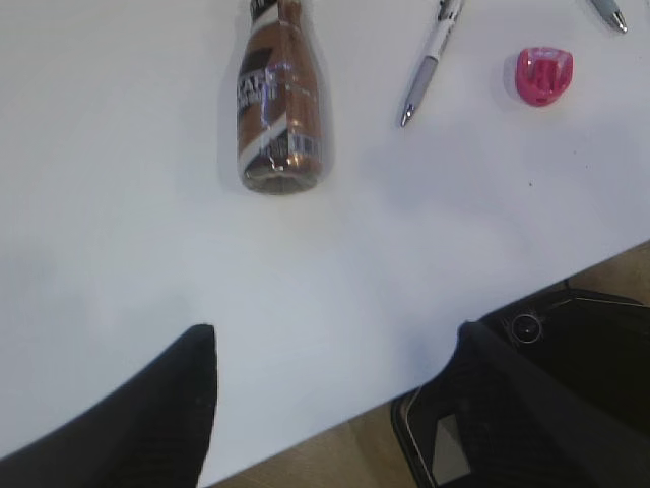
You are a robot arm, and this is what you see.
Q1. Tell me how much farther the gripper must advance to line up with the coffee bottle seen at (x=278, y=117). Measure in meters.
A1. ~0.230 meters

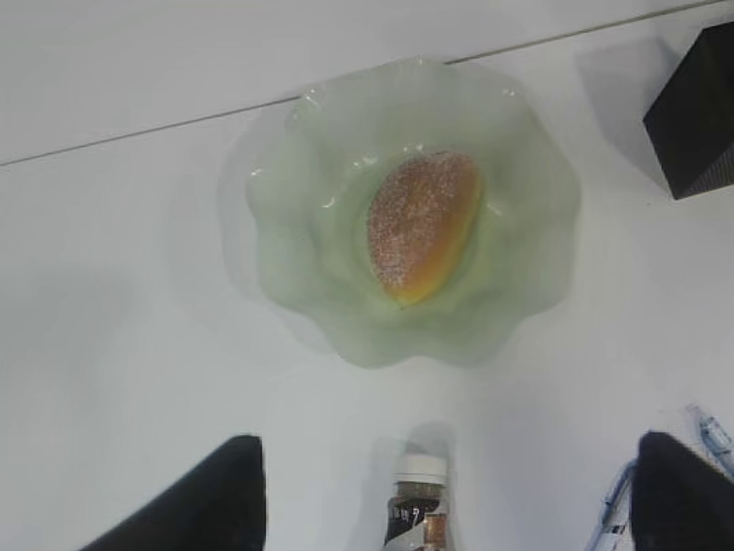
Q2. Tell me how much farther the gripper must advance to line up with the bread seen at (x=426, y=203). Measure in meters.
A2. ~0.317 meters

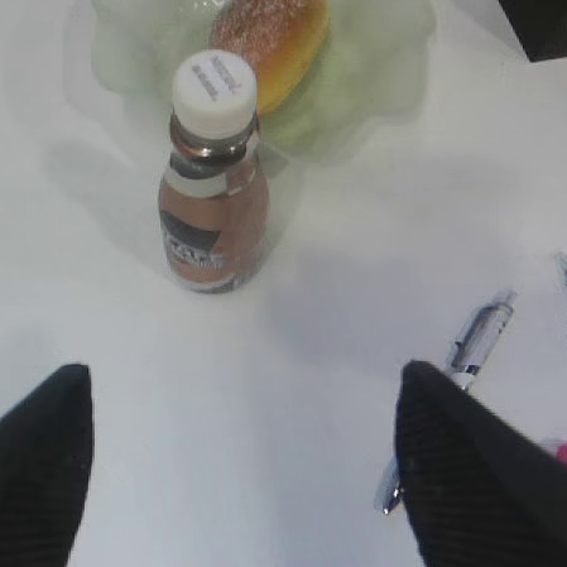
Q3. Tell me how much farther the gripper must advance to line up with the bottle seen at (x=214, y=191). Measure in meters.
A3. ~0.163 meters

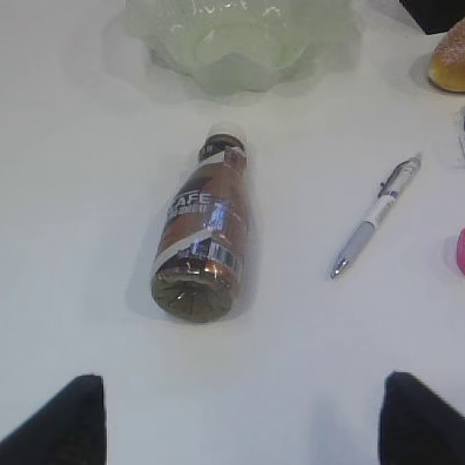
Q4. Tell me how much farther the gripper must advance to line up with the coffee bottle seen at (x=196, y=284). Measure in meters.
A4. ~0.228 meters

